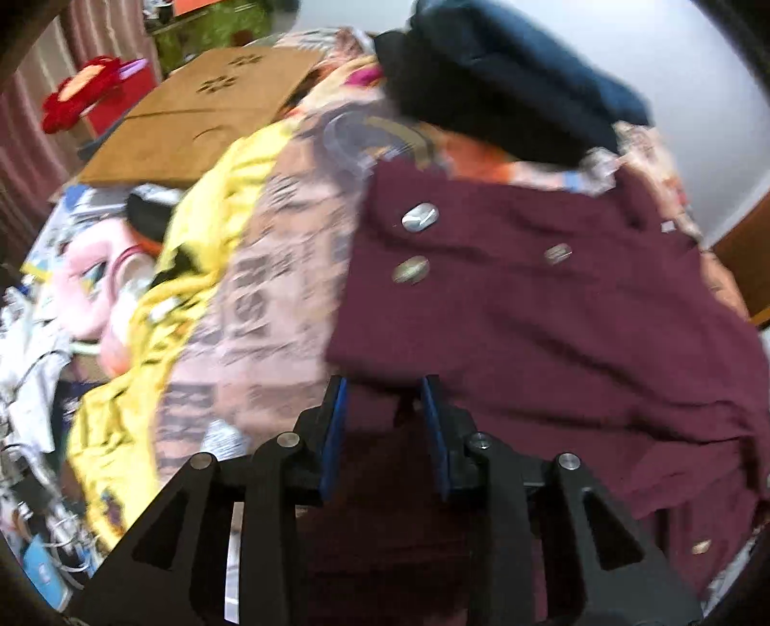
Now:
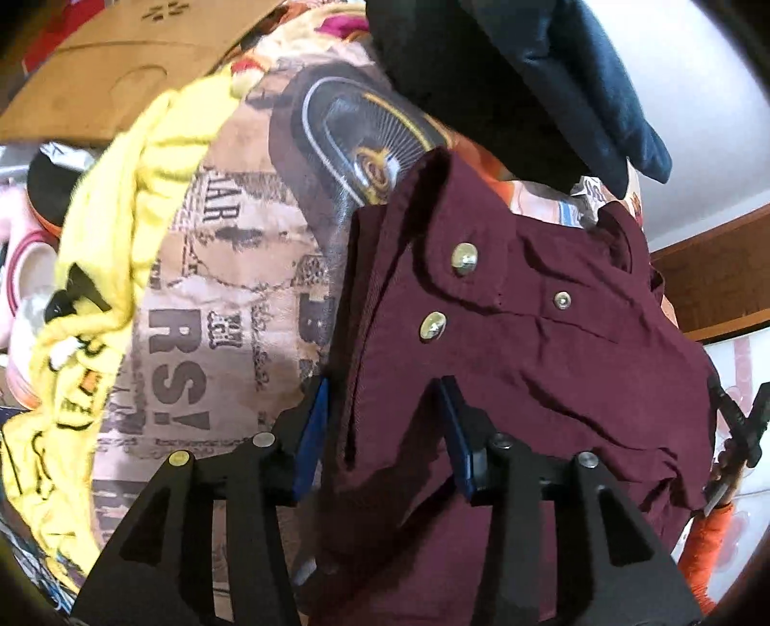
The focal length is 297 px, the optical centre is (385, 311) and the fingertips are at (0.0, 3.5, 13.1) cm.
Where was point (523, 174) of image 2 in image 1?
[527, 156]
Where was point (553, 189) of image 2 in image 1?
[560, 165]
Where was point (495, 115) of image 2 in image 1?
[480, 112]
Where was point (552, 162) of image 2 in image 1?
[544, 139]
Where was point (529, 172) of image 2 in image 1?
[534, 154]
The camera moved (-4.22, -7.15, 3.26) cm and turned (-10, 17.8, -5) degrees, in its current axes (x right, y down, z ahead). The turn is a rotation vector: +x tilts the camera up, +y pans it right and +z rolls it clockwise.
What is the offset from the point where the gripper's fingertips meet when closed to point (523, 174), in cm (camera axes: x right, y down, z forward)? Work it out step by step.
Same point in image 1: (527, 156)
Lens distortion: too large to triangulate
Depth by eye ≈ 22.4 cm
Right of the camera ≈ 12.3 cm
Down from the camera ≈ -12.2 cm
Offset = (right, down, depth) - fingertips = (12.3, -12.2, 22.4) - (0.0, 3.5, 13.1) = (12.3, -15.7, 9.3) cm
Between the fingers? no
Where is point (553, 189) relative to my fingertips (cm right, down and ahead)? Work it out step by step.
Same point in image 1: (560, 165)
Lens distortion: too large to triangulate
Depth by eye ≈ 23.7 cm
Right of the camera ≈ 16.3 cm
Down from the camera ≈ -11.8 cm
Offset = (right, down, depth) - fingertips = (16.3, -11.8, 23.7) - (0.0, 3.5, 13.1) = (16.3, -15.3, 10.6) cm
Between the fingers? no
